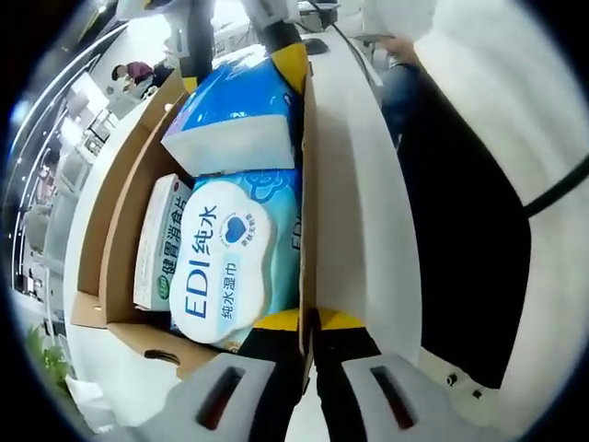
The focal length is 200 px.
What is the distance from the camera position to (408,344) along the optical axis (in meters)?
0.125

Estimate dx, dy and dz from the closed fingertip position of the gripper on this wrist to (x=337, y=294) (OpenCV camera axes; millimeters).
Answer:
(29, 7, 28)

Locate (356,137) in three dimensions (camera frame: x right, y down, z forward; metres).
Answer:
(0.060, -0.101, 0.204)

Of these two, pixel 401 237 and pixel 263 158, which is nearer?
pixel 263 158

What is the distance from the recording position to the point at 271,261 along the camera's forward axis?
0.365 feet

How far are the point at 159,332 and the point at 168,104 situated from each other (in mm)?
306

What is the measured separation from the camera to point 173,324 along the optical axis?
112 mm

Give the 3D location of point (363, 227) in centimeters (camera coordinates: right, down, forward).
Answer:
(5.2, 0.3, 16.8)

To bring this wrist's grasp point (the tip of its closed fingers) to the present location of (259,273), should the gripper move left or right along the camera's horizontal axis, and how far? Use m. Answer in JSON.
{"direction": "left", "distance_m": 0.023}

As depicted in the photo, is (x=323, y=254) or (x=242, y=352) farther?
(x=323, y=254)

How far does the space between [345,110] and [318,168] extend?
4.11 inches

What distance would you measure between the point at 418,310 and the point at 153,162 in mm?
280

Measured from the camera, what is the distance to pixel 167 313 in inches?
4.79

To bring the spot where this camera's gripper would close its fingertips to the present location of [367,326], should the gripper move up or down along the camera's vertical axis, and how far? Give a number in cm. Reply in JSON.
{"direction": "down", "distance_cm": 3.3}

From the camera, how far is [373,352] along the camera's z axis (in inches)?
2.36

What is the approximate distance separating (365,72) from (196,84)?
1.044ft

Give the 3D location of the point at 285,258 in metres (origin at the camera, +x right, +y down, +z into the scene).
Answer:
(-0.012, 0.020, 0.118)

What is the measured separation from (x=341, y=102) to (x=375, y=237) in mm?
195

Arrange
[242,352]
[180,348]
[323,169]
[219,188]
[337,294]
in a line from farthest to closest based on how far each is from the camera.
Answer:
[323,169] → [337,294] → [219,188] → [180,348] → [242,352]

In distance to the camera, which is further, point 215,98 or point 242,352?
point 215,98

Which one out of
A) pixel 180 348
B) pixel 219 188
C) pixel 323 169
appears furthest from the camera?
pixel 323 169

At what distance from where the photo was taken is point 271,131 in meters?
0.104

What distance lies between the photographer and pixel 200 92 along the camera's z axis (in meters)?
0.111

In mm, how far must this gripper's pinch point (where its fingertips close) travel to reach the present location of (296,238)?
42

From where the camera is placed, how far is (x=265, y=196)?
13.0cm

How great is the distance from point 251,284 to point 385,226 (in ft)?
0.405

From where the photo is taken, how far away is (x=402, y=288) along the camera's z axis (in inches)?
5.64
